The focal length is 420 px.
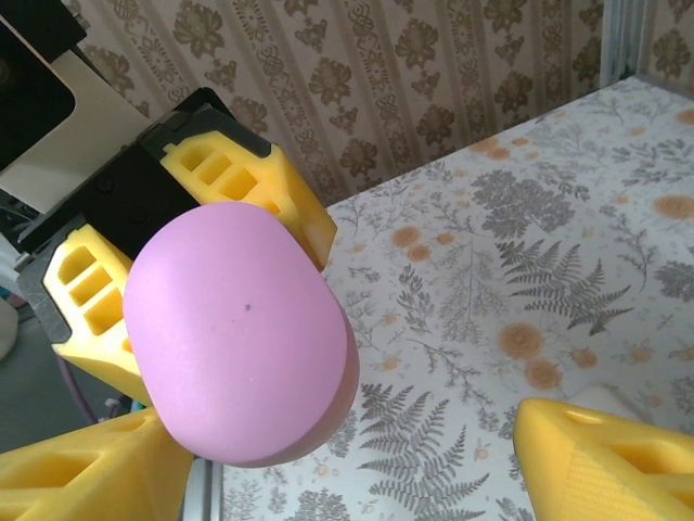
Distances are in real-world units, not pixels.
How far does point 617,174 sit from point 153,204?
0.552 meters

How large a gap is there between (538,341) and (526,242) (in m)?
0.136

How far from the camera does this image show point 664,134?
0.542 metres

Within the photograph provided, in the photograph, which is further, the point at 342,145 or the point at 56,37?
the point at 342,145

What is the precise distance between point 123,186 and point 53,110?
0.101ft

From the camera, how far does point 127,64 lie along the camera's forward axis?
1.881ft

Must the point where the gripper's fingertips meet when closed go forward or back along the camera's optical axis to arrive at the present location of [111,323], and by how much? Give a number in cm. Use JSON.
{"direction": "forward", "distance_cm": 2.1}

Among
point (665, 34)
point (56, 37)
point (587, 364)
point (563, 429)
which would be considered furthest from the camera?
point (665, 34)

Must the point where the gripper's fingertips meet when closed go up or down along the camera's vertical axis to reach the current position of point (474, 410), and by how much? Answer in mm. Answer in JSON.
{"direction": "down", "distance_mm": 99}

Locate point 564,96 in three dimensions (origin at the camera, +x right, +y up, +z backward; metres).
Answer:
(0.377, 0.288, -0.737)

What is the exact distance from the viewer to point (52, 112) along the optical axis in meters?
0.138

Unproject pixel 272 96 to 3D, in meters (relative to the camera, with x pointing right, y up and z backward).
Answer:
(-0.117, 0.248, -0.639)

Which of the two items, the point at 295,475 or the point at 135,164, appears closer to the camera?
the point at 135,164

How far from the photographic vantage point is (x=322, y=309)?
82mm

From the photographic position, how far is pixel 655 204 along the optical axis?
468 mm

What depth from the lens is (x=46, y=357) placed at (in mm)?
658

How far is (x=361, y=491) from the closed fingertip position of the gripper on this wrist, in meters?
0.314

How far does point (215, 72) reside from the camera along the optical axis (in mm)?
603

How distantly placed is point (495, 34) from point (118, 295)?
0.703 meters

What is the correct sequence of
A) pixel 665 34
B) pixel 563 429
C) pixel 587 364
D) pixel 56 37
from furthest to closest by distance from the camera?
1. pixel 665 34
2. pixel 587 364
3. pixel 56 37
4. pixel 563 429

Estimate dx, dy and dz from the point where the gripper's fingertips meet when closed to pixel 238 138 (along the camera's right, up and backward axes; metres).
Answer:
(-0.036, 0.073, -0.038)

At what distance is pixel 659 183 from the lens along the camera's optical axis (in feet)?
1.596

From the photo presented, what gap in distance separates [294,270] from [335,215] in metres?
0.586

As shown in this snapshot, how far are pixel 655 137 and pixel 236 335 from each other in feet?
2.134

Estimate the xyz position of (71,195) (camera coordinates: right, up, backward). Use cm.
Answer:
(-9.6, 2.2, -14.4)

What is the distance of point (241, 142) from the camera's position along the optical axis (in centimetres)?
13.0
